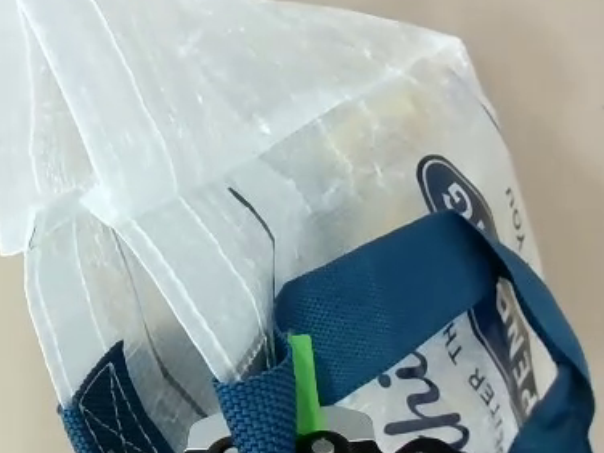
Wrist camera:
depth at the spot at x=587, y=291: 0.35 meters
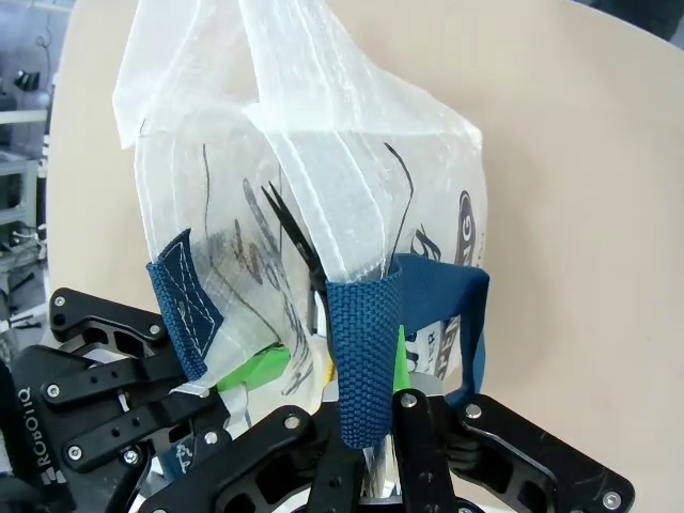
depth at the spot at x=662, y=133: 0.28 meters
